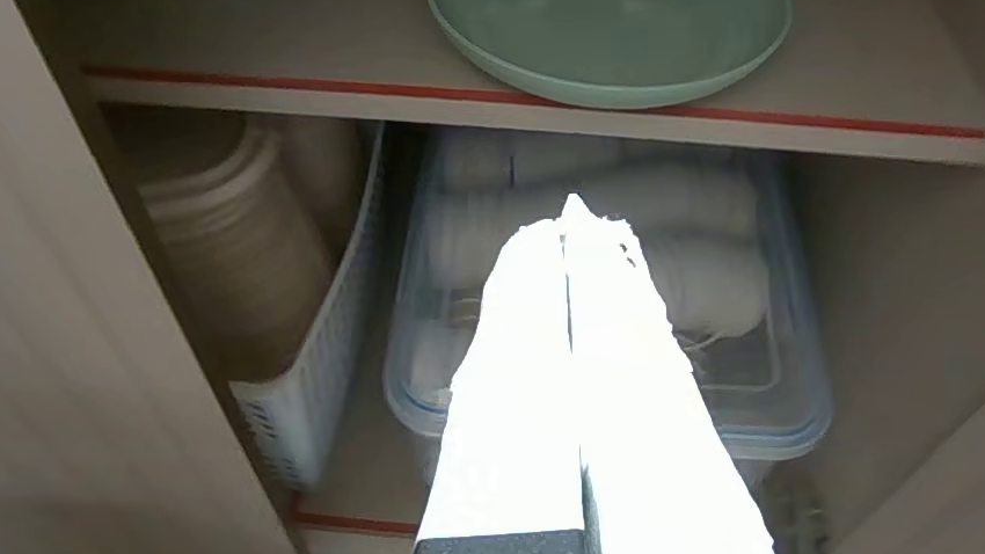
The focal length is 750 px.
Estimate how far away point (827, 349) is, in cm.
56.5
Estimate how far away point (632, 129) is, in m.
0.381
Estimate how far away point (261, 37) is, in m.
0.411
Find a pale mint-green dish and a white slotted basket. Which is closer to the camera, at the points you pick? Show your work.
Pale mint-green dish: pixel (615, 6), depth ~ 43.6 cm
White slotted basket: pixel (291, 406), depth ~ 56.0 cm
Comparison: 43.6 < 56.0
Answer: pale mint-green dish
